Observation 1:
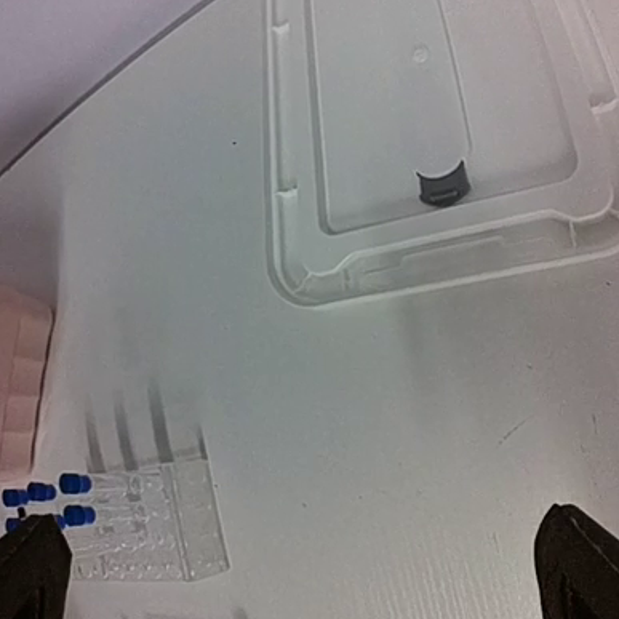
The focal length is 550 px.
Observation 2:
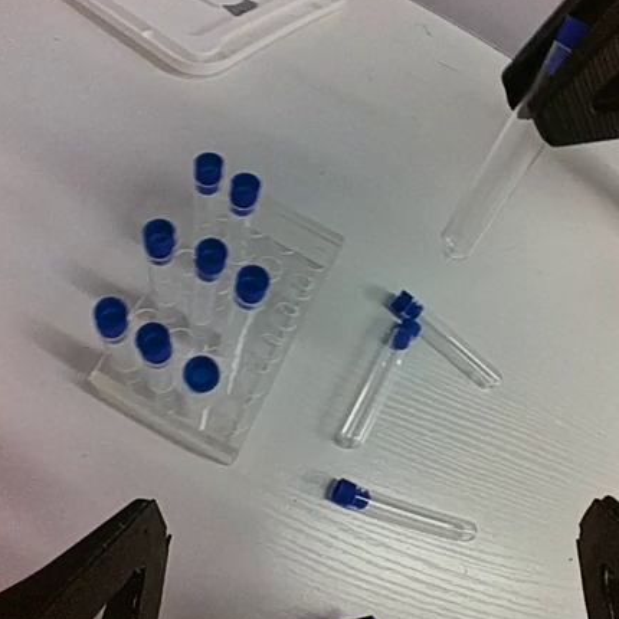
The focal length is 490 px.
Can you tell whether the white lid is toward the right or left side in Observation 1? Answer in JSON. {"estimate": "right"}
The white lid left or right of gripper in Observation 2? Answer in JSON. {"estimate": "left"}
